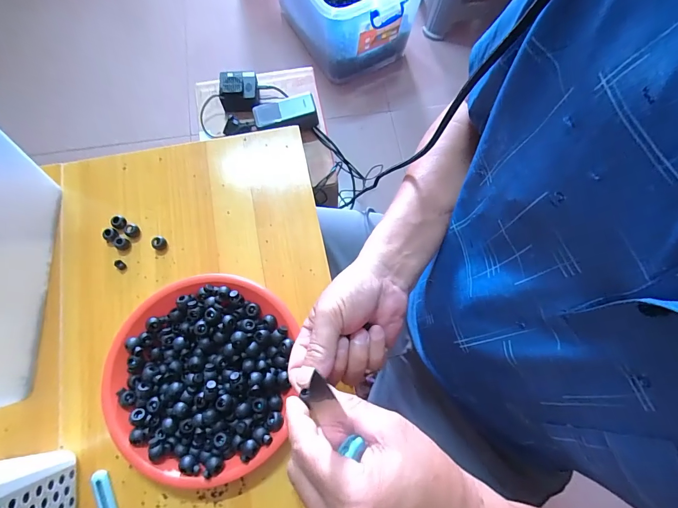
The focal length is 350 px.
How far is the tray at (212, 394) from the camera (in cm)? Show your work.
Edges: (201, 275), (199, 489)
Physical size ≈ 21.8 cm
Size in pixels = √((201 − 199)² + (489 − 275)²) = 214 px
Depth = focal length × physical size / size in pixels = 350 × 21.8 / 214 = 35.7 cm
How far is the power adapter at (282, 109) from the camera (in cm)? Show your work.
Edges: (254, 122), (316, 108)
Physical size ≈ 13.4 cm
Size in pixels = √((316 − 254)² + (122 − 108)²) = 64 px
Depth = focal length × physical size / size in pixels = 350 × 13.4 / 64 = 73.3 cm
